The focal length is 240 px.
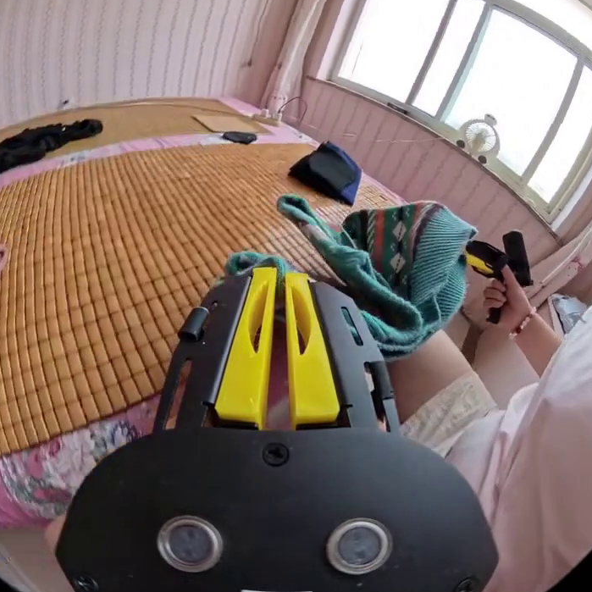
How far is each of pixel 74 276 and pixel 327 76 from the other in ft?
8.392

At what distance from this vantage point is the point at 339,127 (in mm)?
1740

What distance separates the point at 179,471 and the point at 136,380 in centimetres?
37.2

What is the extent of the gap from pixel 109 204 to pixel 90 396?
1.722ft

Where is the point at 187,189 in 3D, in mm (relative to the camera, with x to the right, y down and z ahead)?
(-346, -334, 657)

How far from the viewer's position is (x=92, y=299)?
35.9 centimetres

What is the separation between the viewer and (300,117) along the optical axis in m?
1.928

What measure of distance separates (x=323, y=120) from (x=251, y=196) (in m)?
1.706

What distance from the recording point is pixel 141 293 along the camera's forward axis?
16.18 inches

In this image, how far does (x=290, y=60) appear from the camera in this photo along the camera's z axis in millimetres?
1474

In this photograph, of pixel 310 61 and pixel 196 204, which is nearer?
pixel 196 204

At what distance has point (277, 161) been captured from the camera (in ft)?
3.209

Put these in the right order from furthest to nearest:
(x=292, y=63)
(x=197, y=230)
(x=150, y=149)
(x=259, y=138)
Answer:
1. (x=292, y=63)
2. (x=259, y=138)
3. (x=150, y=149)
4. (x=197, y=230)

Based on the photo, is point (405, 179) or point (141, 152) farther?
point (405, 179)

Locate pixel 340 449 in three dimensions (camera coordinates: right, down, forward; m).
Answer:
(0.011, 0.038, 0.052)

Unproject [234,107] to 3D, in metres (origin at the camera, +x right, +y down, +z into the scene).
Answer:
(-0.484, -1.485, 1.464)

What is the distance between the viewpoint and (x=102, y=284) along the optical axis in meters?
0.385

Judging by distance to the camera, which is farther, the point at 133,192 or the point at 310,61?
the point at 310,61

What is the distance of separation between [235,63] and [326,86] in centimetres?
88.1

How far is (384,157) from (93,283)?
6.567 feet

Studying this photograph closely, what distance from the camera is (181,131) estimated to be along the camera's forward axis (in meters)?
0.937

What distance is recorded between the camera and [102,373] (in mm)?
302

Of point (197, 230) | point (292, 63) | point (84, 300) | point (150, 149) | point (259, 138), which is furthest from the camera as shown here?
point (292, 63)
